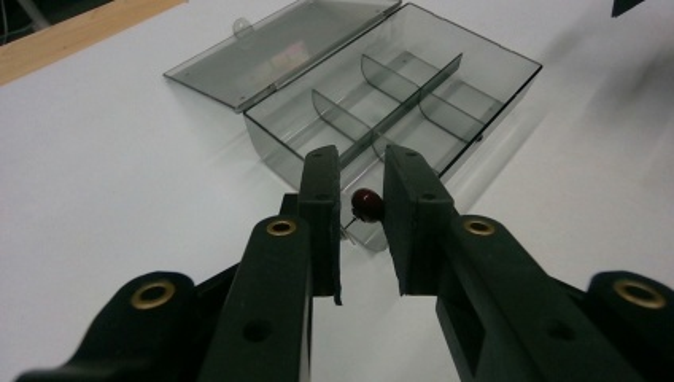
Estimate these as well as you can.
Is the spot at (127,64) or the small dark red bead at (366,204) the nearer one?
The small dark red bead at (366,204).
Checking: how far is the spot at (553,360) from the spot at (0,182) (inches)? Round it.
14 inches.
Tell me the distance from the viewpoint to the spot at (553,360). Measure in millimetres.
46 millimetres.
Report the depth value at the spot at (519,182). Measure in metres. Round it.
0.25 metres.
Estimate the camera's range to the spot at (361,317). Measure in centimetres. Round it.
20 centimetres.
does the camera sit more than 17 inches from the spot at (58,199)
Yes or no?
No.
